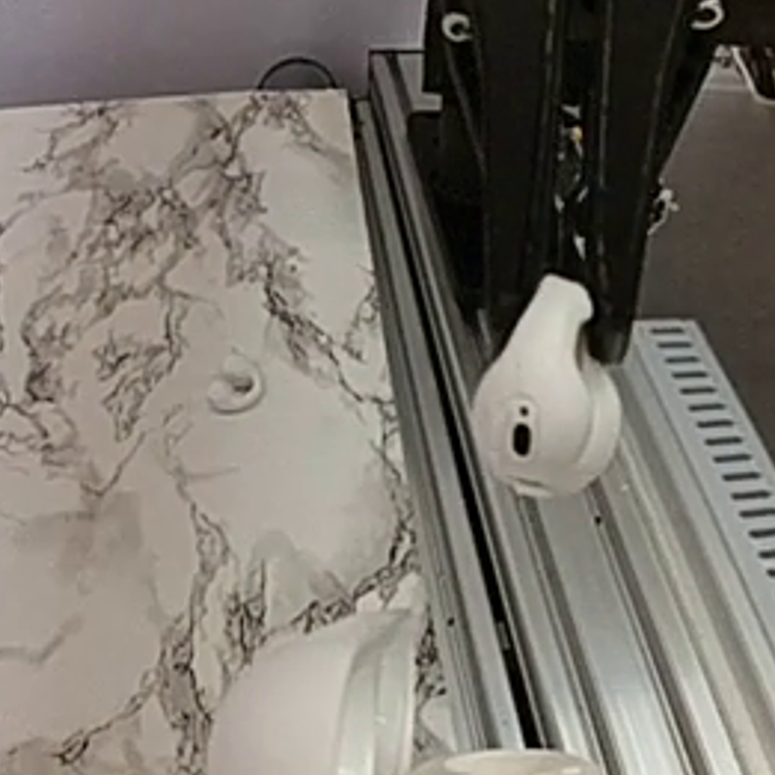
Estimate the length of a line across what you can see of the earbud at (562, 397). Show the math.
True size ≈ 1.6 cm
Edges: (497, 356), (618, 432)
Size in the image = sqrt((618 - 497)^2 + (432 - 356)^2) = 143 px
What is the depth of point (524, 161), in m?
0.110
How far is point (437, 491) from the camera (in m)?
0.399
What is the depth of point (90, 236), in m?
0.513
